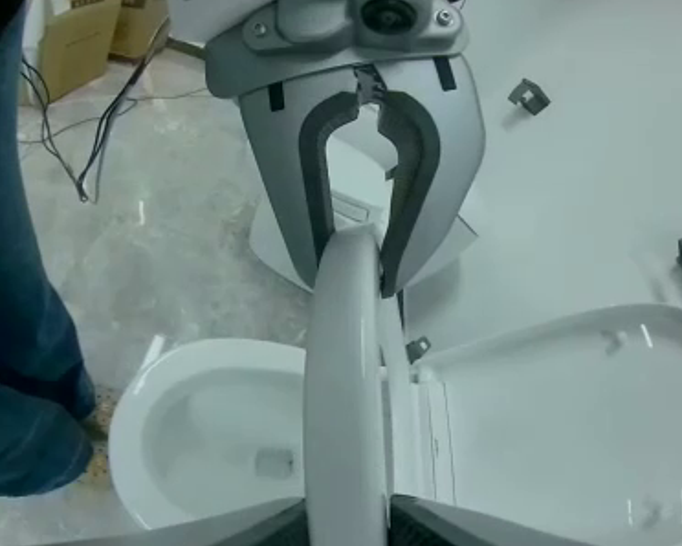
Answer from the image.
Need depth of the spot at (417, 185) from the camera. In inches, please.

roughly 5 in

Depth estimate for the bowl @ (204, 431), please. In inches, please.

roughly 17 in

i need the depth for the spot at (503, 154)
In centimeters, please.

roughly 119 cm

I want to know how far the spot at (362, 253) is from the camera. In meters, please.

roughly 0.12 m

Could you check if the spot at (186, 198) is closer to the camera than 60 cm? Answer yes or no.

no

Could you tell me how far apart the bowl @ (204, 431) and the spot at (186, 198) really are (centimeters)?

roughly 96 cm

